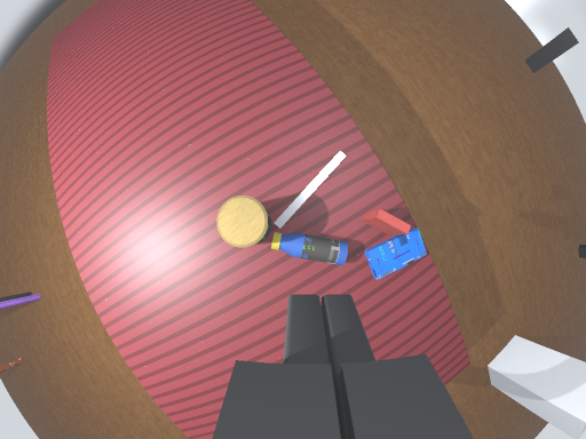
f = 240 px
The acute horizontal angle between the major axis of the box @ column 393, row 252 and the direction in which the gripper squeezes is 23°.
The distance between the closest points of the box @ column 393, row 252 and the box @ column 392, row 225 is 0.9cm.
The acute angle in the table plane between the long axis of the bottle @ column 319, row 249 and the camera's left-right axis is 11°.
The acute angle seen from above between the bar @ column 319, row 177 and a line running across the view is 48°.
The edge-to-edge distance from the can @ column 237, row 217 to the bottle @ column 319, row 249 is 0.8cm.
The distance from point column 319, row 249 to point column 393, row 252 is 14.4cm.
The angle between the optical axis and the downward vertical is 4°.
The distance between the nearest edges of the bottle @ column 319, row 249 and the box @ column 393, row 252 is 4.3cm.
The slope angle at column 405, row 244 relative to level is 0°.
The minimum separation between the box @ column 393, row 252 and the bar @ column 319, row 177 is 14.6cm.
